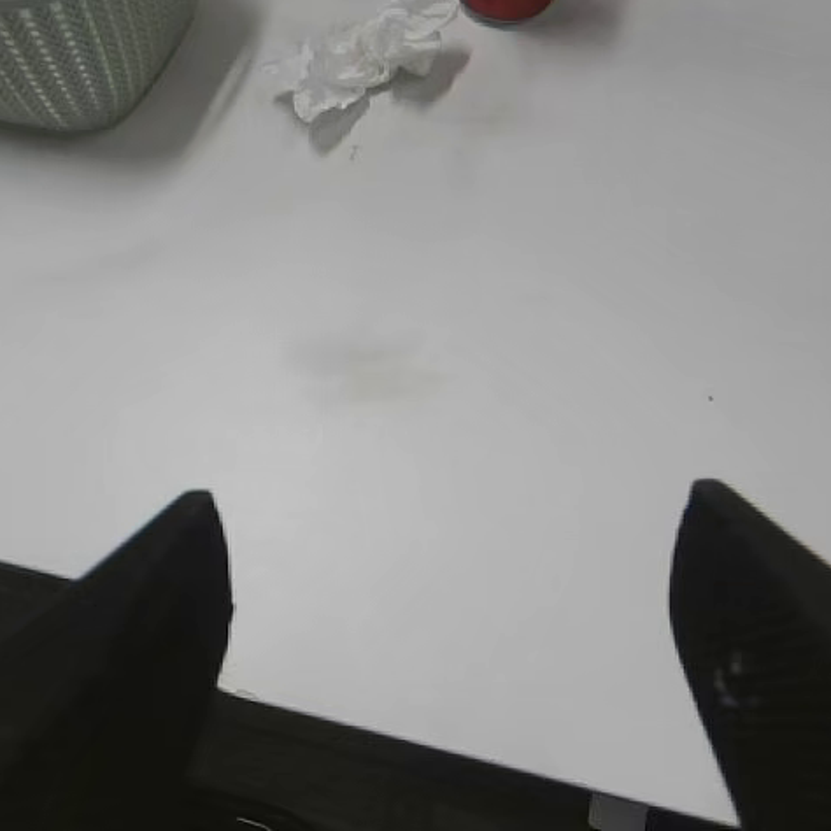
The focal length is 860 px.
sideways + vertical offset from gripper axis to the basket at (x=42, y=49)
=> Left 16.0 centimeters / up 4.9 centimeters
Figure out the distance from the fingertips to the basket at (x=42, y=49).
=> Around 32.3 centimeters
